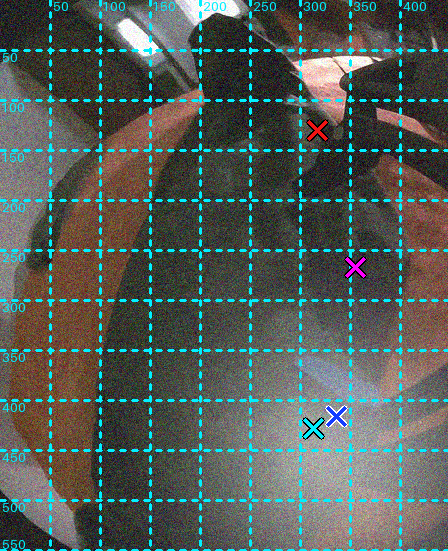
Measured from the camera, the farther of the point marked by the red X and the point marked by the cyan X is the point marked by the red X.
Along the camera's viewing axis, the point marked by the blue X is 6.7 cm out.
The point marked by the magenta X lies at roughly 14.8 cm from the camera.
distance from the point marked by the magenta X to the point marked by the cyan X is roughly 12.3 cm
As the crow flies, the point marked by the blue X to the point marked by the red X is 28.3 cm.
